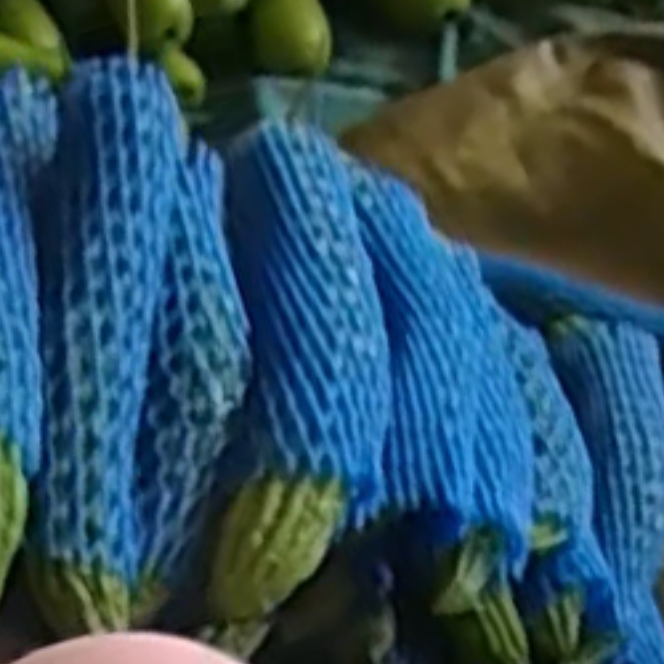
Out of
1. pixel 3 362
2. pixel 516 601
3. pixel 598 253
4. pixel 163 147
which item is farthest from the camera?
pixel 598 253

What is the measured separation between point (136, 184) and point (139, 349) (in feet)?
0.238

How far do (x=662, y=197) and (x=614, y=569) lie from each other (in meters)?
0.415

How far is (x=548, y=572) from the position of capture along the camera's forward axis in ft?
2.476

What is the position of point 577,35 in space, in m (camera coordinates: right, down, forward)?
(0.209, -0.252, 1.279)

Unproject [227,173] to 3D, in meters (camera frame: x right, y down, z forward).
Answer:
(-0.051, -0.077, 0.731)

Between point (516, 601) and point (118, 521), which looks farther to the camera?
point (516, 601)

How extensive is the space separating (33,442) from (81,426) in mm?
25

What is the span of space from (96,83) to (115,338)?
12.9cm

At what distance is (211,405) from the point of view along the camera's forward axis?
64.1 cm

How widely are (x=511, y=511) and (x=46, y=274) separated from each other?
241 mm

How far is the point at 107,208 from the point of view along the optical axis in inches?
24.94

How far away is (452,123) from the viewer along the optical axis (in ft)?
4.024

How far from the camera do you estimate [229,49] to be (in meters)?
1.372

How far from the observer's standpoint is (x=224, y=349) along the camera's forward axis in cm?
66.1

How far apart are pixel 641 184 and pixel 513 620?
0.487m

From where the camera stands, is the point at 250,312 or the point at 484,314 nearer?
the point at 250,312

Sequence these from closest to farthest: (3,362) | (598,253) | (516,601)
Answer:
(3,362) → (516,601) → (598,253)

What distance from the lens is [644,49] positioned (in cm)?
127.7

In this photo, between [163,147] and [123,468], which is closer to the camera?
[123,468]

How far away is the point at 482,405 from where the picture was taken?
732 mm

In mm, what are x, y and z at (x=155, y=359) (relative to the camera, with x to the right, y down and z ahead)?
(-76, 12, 648)

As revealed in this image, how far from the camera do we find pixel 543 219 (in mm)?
1149
